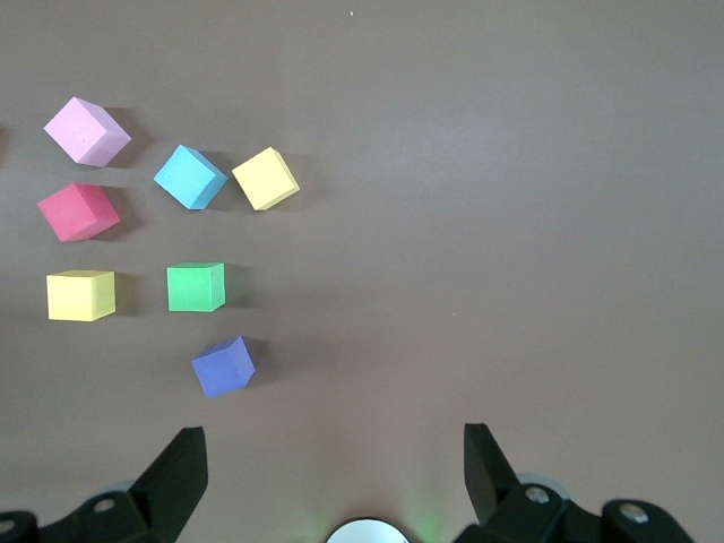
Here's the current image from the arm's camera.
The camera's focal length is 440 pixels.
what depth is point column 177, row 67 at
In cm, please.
Roughly 61.2 cm.
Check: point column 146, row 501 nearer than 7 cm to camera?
nope
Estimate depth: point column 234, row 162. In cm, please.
Its depth is about 63.1 cm.
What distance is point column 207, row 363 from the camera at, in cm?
Depth: 61.3 cm.
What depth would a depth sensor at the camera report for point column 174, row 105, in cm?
Its depth is about 62.0 cm.
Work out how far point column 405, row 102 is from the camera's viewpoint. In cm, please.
Roughly 61.8 cm from the viewpoint.
